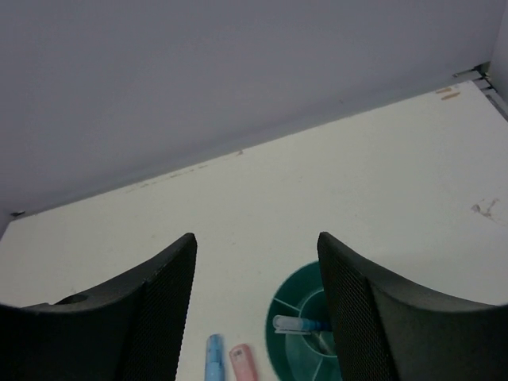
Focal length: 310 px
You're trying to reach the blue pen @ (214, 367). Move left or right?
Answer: left
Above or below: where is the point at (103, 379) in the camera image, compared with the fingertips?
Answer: below
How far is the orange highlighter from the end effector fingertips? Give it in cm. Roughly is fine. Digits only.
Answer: 32
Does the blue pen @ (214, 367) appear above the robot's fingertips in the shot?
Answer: no
